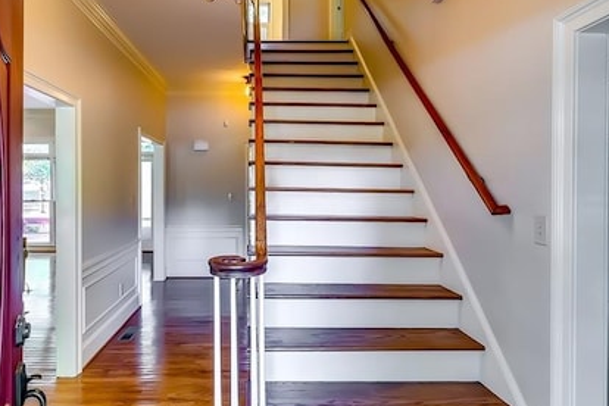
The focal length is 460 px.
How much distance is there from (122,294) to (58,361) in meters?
1.21

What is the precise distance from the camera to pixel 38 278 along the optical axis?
6600mm

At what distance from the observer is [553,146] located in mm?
1799

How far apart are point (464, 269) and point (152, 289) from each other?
436 centimetres

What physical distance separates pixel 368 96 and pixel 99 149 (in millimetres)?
2494

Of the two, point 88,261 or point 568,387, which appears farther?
point 88,261

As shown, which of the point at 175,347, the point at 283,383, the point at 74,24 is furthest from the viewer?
the point at 175,347

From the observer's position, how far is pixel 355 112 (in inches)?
166

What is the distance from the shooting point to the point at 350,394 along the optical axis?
84.5 inches

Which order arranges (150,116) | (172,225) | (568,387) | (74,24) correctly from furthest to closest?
1. (172,225)
2. (150,116)
3. (74,24)
4. (568,387)

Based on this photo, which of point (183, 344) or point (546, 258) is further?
point (183, 344)

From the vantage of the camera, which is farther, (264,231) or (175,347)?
(175,347)

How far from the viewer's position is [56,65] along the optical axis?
2.66m

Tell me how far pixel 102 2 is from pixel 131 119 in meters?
1.55

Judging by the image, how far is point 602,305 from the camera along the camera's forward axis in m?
1.78

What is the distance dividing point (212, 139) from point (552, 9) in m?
5.25

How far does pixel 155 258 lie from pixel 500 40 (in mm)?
5337

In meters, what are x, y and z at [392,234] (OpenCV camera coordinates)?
(0.56, 0.20, 3.07)

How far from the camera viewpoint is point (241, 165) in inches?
260

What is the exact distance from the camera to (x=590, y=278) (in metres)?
1.77

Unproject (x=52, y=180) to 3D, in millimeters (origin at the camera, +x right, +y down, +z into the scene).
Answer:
(-5015, -451, 8648)

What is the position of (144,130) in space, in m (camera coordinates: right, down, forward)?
(-1.88, -0.85, 5.19)

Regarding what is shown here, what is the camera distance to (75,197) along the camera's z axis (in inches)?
123
